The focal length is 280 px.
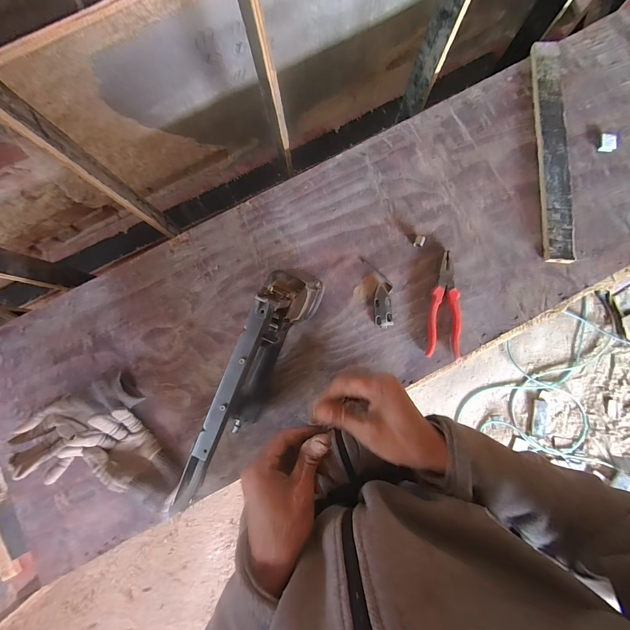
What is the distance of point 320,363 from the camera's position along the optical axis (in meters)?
0.511

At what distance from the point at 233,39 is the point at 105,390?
27.09 inches

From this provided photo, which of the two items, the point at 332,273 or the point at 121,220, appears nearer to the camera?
the point at 332,273

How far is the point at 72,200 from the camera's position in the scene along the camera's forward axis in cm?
70.0

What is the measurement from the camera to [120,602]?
1.228 metres

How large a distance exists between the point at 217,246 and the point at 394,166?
0.371 meters

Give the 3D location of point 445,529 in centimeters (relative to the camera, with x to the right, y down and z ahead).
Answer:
(11.2, 18.5, 24.4)

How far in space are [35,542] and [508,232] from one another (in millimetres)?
982

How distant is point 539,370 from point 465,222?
125.4 cm

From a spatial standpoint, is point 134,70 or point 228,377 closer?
point 228,377

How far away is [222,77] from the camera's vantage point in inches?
23.65

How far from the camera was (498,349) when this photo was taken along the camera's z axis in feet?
4.515

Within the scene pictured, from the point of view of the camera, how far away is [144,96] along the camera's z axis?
1.858ft

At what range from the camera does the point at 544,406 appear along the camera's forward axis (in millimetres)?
1349

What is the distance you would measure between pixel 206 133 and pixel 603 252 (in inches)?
35.02

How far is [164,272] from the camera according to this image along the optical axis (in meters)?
0.531

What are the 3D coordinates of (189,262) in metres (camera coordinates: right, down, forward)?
(-0.236, -0.098, 0.531)

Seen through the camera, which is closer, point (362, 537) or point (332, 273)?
point (362, 537)

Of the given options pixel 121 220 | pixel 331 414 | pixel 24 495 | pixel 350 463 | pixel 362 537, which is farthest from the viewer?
pixel 121 220

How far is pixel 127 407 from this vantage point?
0.479m

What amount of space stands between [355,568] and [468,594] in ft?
0.253

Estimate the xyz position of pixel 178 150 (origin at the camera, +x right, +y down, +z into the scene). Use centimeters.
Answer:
(-34.6, -41.6, 71.7)

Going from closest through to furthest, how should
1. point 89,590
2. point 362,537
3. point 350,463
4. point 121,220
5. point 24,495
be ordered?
point 362,537
point 350,463
point 24,495
point 121,220
point 89,590
